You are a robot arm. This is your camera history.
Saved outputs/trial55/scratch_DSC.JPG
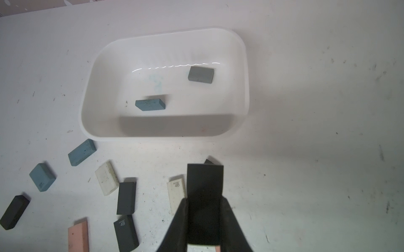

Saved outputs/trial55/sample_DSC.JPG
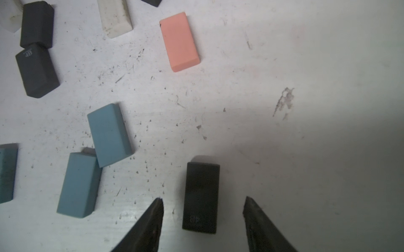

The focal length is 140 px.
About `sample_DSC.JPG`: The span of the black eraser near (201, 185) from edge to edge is 2.5 cm.
